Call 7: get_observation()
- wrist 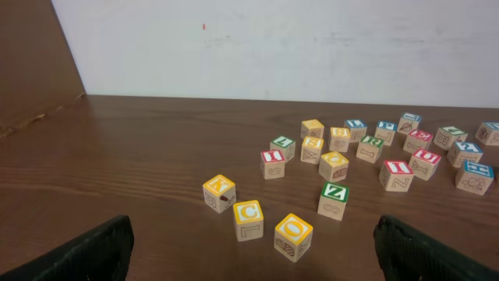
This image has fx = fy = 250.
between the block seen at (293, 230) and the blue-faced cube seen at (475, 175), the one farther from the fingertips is the blue-faced cube.
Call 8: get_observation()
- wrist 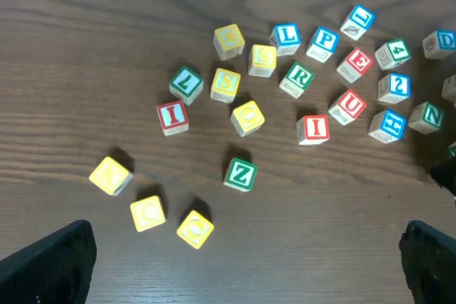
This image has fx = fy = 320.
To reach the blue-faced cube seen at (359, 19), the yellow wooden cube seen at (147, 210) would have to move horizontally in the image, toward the right.
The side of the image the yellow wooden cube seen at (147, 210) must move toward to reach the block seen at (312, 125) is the right.
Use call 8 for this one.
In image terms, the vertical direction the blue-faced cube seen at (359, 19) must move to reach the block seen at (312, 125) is down.
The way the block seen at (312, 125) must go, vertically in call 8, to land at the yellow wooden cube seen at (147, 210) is down.
